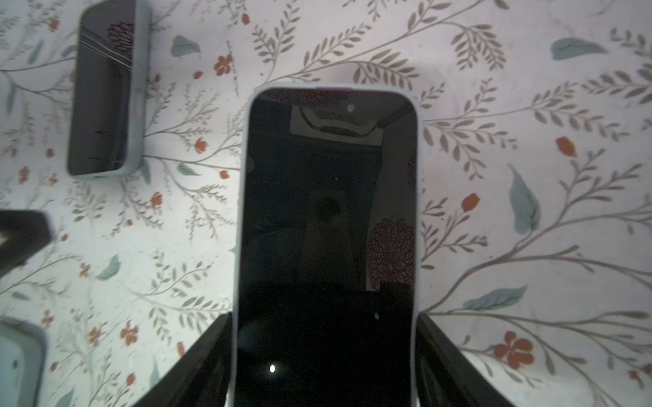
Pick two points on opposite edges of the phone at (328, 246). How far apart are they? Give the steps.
Actual size ≈ 7.0 cm
Edge pixels: (237, 245), (416, 248)
Size in the image = √((416 − 237)² + (248 − 245)²) = 179 px
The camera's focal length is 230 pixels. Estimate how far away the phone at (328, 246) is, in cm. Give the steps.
Depth = focal length × actual size / size in the image = 230 × 7.0 / 179 = 9.0 cm
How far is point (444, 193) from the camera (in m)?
0.125
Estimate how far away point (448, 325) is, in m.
0.118
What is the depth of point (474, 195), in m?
0.121
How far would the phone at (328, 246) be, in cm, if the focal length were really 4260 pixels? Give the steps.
Depth = focal length × actual size / size in the image = 4260 × 7.0 / 179 = 166.6 cm
